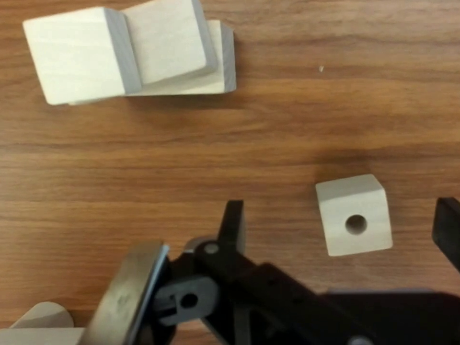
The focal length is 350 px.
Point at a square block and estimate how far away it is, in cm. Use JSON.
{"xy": [352, 202], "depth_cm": 15.7}
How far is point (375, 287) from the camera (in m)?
0.200
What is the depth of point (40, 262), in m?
0.212
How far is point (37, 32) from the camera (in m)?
0.125
